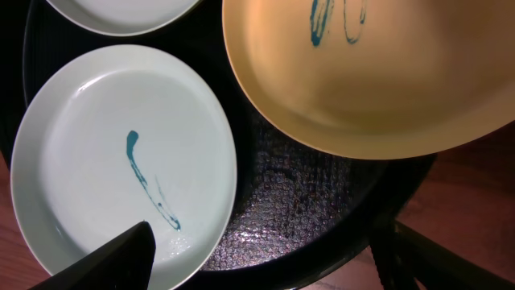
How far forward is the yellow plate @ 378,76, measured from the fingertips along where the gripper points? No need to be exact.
0.08 m more.
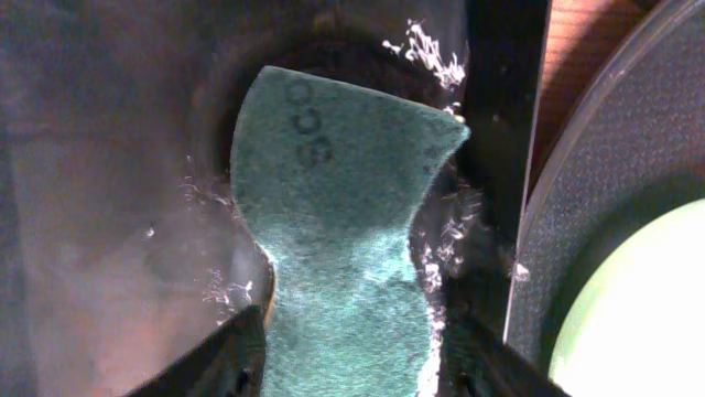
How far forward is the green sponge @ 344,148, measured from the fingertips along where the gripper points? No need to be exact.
0.03 m more.
